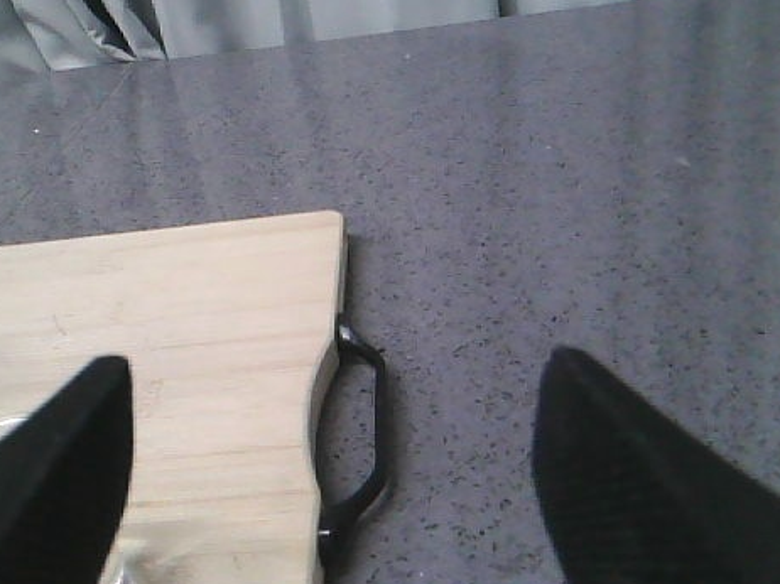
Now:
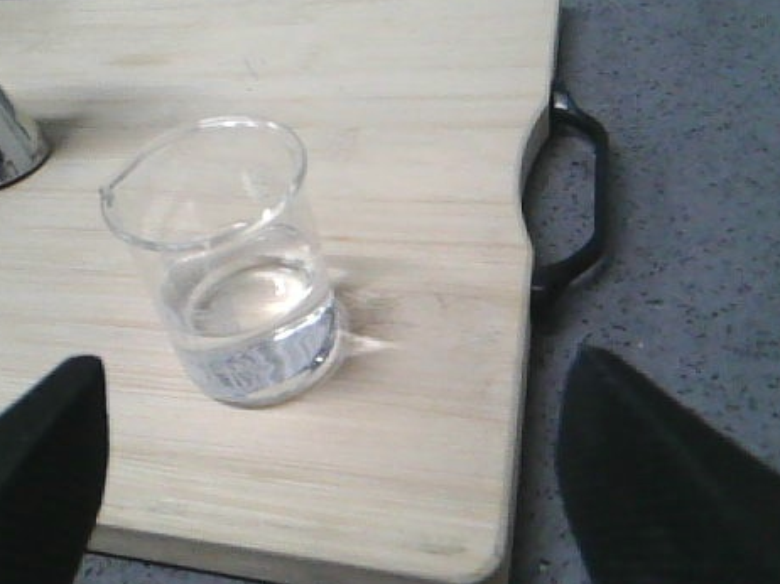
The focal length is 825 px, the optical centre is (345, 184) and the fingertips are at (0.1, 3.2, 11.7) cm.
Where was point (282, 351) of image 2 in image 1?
out of view
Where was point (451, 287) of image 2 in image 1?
[245, 544]
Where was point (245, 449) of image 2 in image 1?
out of view
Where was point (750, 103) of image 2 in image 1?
[504, 318]
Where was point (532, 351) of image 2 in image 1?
out of view
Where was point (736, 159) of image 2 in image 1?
[495, 373]
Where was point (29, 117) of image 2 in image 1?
out of view
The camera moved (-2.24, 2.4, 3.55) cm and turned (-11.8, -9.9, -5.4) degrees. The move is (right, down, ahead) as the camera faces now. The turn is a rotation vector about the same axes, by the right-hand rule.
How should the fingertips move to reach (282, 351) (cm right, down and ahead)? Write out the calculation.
Same point in image 1: out of view, so can't triangulate
Estimated depth ≈ 20.2 cm
Right of the camera = (x - centre x) × depth / focal length = (282 - 345) × 20.2 / 825 = -1.5 cm
Down from the camera = (y - centre y) × depth / focal length = (351 - 184) × 20.2 / 825 = 4.1 cm
Offset = (right, down, depth) - fingertips = (-1.5, 4.1, 20.2) - (0.1, 3.2, 11.7) = (-1.6, 0.9, 8.5) cm
Between the fingers? no
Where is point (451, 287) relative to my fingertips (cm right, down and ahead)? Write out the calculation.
Same point in image 1: (245, 544)
Lens distortion: small
Without the rotation = (245, 544) rotated by (11.8, 9.9, 5.4) degrees = (367, 350)
Shift in x = 367 - 451 = -84 px
Pixels from centre = 367 - 345 = 22 px
Depth = (focal length × move right - pixels from centre × move ahead) / shift = (825 × (-2.24) - 22 × 3.55) / (-84) = (-1848 - 78.1) / (-84) = -1926.1 / (-84) = 22.9 cm
Right of the camera = (x - centre x) × depth / focal length = (451 - 345) × 22.9 / 825 = 2.9 cm
Down from the camera = (y - centre y) × depth / focal length = (287 - 184) × 22.9 / 825 = 2.9 cm
Offset = (right, down, depth) - fingertips = (2.9, 2.9, 22.9) - (0.1, 3.2, 11.7) = (2.8, -0.3, 11.2) cm
Between the fingers? no
